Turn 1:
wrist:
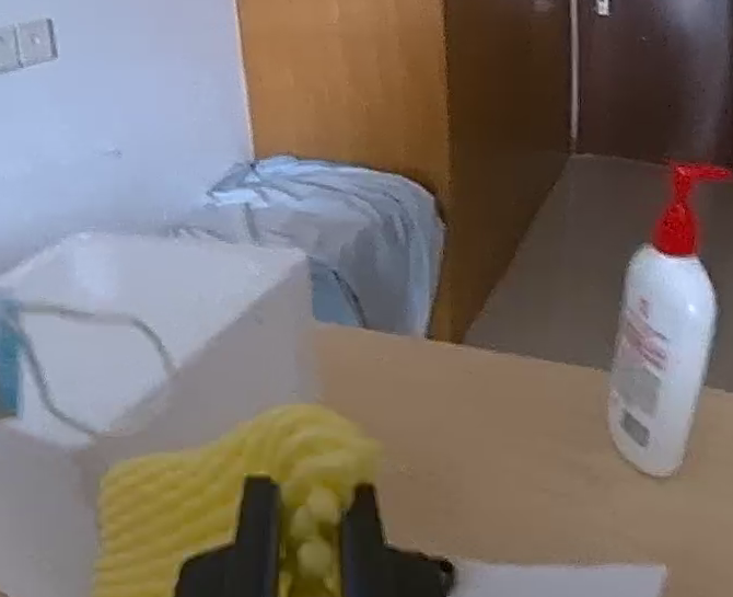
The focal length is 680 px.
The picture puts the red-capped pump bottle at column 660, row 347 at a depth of 0.37 m.
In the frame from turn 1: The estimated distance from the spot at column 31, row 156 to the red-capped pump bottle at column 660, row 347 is 1.22 m.
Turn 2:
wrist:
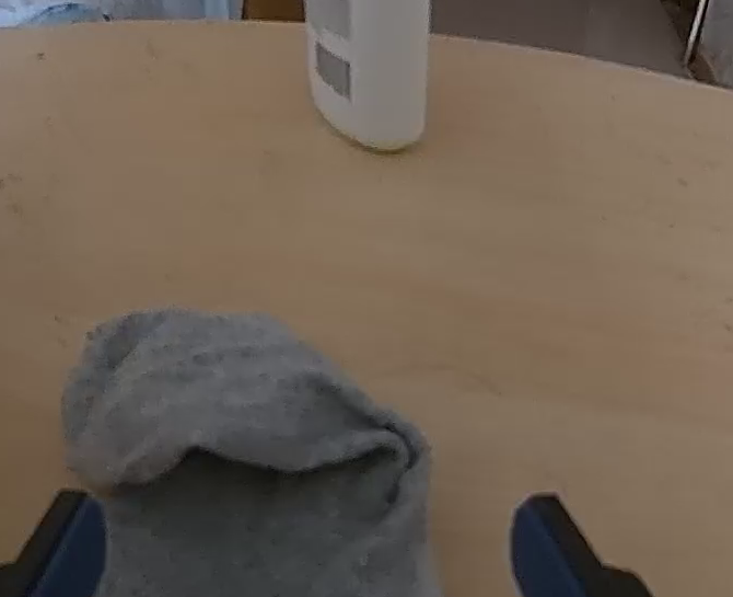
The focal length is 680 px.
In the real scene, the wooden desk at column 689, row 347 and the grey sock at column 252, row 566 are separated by 0.14 m, point to point.
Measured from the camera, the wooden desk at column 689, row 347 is 0.19 m away.
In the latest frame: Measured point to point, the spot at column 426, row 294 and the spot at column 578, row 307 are 0.05 m apart.
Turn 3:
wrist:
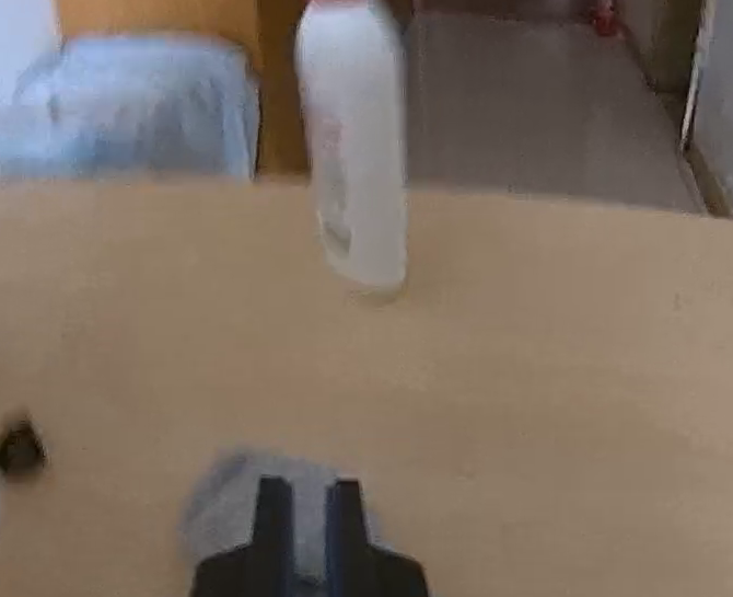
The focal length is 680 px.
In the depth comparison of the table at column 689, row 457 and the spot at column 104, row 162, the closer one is the table at column 689, row 457.
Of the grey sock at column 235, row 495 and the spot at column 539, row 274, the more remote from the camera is the spot at column 539, row 274.
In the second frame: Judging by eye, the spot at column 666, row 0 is 2.45 m from the camera.
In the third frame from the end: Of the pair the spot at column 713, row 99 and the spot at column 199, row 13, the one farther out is the spot at column 713, row 99.
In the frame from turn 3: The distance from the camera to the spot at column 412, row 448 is 0.27 m.
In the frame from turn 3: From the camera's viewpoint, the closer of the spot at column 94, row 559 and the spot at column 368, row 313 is the spot at column 94, row 559.
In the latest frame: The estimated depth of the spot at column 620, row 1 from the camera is 3.27 m.
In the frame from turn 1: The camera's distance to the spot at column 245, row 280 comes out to 0.36 m.
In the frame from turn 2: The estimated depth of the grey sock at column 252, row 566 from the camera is 0.13 m.
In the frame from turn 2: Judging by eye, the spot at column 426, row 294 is 0.21 m from the camera.
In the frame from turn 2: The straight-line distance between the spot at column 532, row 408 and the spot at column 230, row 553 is 0.09 m.
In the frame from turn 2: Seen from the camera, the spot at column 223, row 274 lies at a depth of 0.21 m.
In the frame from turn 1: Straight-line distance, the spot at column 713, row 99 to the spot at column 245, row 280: 3.90 m.
